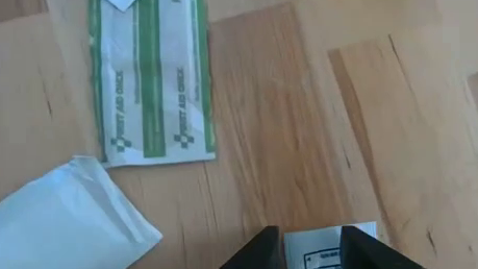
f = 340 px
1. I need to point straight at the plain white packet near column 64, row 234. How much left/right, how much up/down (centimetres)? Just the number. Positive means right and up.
(-8.1, +0.1)
